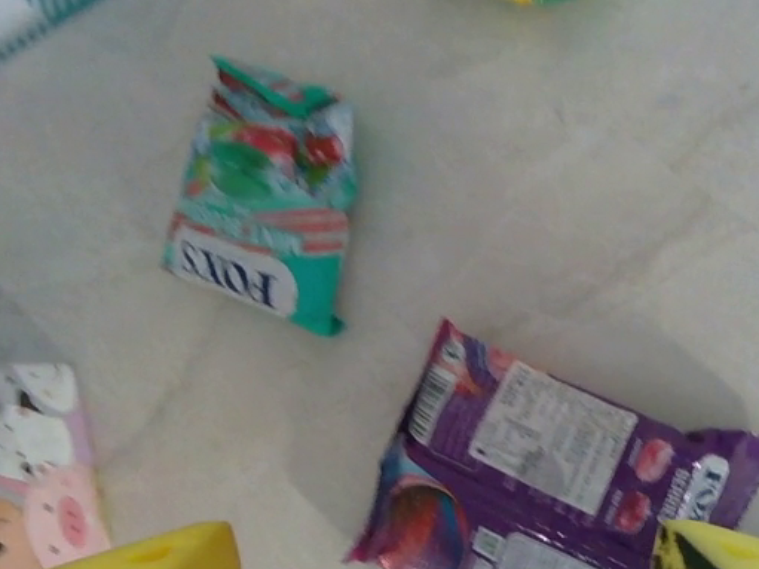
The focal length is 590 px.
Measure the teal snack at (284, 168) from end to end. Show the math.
Real span ≈ 13.4 cm
Edge pixels: (249, 302), (307, 84)
Span in pixels = √((307 − 249)² + (302 − 84)²) = 226 px
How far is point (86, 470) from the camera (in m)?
0.373
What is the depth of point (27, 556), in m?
0.304
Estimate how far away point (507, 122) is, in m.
0.312
